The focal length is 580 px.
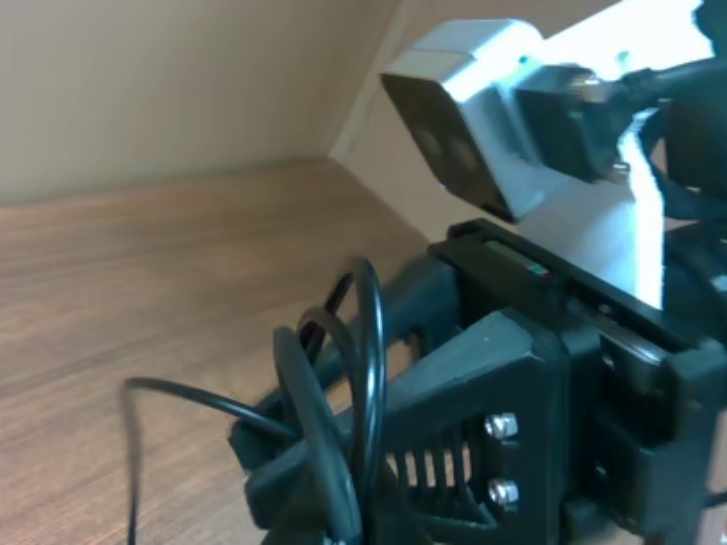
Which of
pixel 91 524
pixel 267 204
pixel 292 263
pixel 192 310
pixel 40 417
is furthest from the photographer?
pixel 267 204

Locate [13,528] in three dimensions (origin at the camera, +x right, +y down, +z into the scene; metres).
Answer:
(-0.245, 0.179, 0.395)

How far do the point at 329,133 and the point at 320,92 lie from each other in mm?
98

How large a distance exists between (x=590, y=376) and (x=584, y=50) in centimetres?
7.6

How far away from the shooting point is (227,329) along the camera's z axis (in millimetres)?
620

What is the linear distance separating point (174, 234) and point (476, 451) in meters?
0.61

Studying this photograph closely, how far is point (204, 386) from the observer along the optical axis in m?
0.55

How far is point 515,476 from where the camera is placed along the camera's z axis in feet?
0.48

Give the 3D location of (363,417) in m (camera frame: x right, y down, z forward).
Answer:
(0.000, 0.022, 0.086)

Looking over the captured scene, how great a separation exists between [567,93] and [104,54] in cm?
60.5

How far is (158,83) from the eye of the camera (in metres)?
0.67

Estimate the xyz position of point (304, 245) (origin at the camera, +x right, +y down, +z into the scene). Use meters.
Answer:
(-0.081, -0.036, 0.796)

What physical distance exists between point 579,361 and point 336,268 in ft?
2.15

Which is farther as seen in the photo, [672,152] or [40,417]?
[40,417]

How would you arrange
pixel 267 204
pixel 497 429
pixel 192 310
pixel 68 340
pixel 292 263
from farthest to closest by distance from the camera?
pixel 267 204, pixel 292 263, pixel 192 310, pixel 68 340, pixel 497 429

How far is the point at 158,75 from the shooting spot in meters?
0.67

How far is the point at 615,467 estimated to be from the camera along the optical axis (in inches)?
5.64

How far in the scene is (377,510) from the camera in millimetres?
73

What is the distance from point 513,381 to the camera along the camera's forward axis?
13.5 cm

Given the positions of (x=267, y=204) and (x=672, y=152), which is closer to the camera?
(x=672, y=152)

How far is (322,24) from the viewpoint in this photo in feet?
2.62

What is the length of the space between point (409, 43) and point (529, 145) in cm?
81.3

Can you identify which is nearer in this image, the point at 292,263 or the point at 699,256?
the point at 699,256
